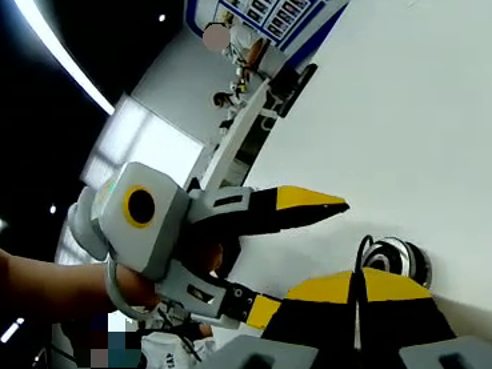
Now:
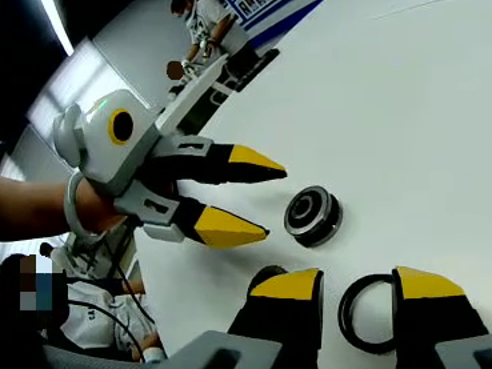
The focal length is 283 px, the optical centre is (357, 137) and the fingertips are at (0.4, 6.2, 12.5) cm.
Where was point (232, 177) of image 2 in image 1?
[287, 224]
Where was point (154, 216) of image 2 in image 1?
[200, 305]
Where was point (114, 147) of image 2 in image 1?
[138, 231]
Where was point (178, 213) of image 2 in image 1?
[225, 303]
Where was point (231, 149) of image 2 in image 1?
[275, 194]
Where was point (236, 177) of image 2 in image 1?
[292, 223]
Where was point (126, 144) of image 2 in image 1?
[151, 225]
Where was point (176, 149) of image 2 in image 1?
[212, 209]
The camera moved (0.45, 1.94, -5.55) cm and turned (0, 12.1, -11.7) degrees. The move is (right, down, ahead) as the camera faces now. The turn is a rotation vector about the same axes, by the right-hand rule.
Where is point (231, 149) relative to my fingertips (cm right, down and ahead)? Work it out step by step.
In image 1: (275, 194)
Lens distortion: too large to triangulate
Estimated depth ~ 20.5 cm
Right of the camera ~ -9.8 cm
Down from the camera ~ 0.9 cm
From the fingertips = (right, down, depth) - fingertips = (-9.8, 0.9, 20.5) - (0.4, 6.2, 12.5) = (-10.2, -5.3, 8.0) cm
Would closing now pinch that exact spot? no
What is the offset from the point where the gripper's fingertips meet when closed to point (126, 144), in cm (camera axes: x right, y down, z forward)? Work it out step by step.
In image 1: (151, 225)
Lens distortion: significant, but it mostly cancels in the depth
With the camera's turn undone = (151, 225) rotated by (0, -12.1, 11.7) degrees = (23, 184)
Parallax in x = 23 - 126 = -103 px
Pixels from centre = 23 - 357 = -334 px
Depth = (focal length * move right - pixels from centre * move ahead) / parallax = (283 * 0.45 - (-334) * (-5.55)) / (-103) = (127.35 - 1853.7) / (-103) = -1726.35 / (-103) = 16.8 cm
Right of the camera ~ -18.3 cm
Down from the camera ~ 0.5 cm
From the fingertips = (right, down, depth) - fingertips = (-18.3, 0.5, 16.8) - (0.4, 6.2, 12.5) = (-18.7, -5.7, 4.3) cm
Would closing now pinch that exact spot? no
